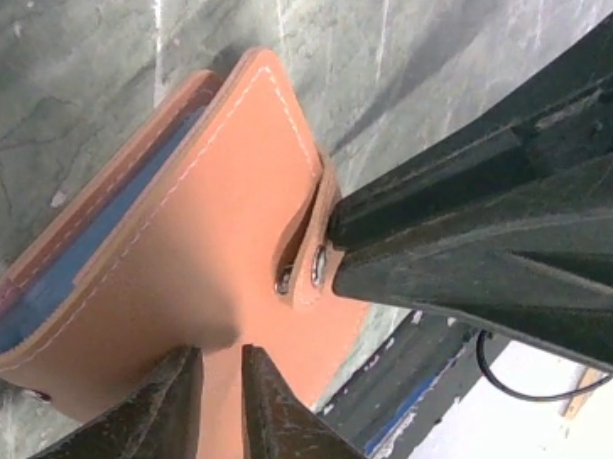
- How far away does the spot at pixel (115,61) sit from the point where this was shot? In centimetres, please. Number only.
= 11.9
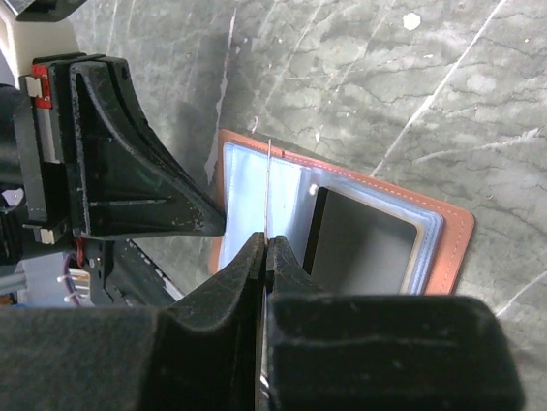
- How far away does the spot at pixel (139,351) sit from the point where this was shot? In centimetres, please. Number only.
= 3.2
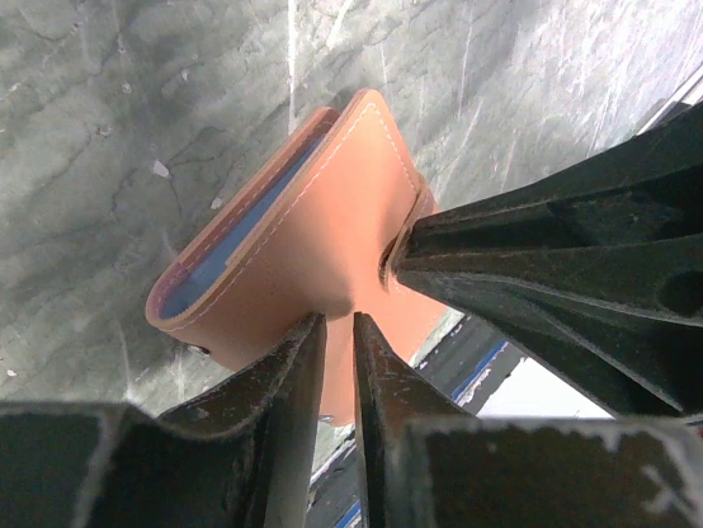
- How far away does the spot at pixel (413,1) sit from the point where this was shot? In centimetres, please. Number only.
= 14.2
